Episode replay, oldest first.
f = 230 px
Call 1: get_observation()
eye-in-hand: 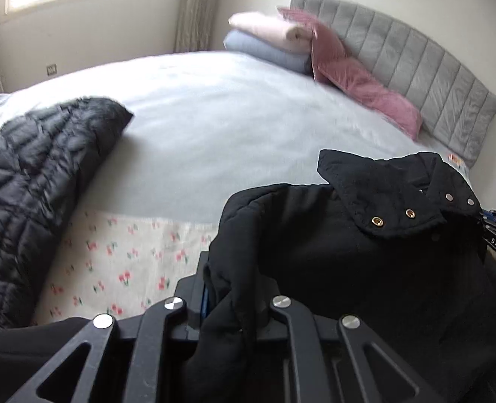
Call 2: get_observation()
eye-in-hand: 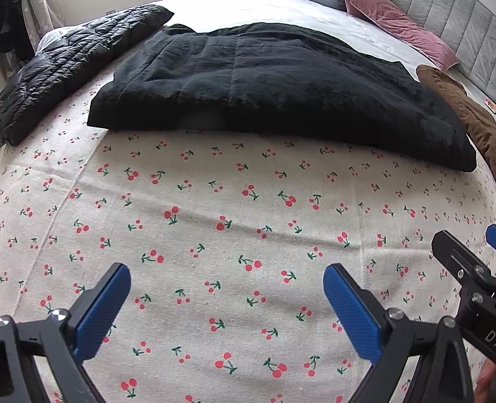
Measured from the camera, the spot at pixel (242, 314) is 0.143m away.
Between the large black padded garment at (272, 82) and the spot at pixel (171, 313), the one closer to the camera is the spot at pixel (171, 313).
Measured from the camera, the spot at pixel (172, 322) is 0.134m away.
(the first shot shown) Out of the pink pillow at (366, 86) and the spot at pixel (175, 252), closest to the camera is the spot at pixel (175, 252).
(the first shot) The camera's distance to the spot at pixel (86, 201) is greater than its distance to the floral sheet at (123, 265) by 0.043m.
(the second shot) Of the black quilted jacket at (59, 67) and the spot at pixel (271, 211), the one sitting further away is the black quilted jacket at (59, 67).
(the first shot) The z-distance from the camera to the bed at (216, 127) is 0.498m.
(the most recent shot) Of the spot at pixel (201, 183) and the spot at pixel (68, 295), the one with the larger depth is the spot at pixel (201, 183).
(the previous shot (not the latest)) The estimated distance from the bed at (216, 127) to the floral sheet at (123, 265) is 0.367m.
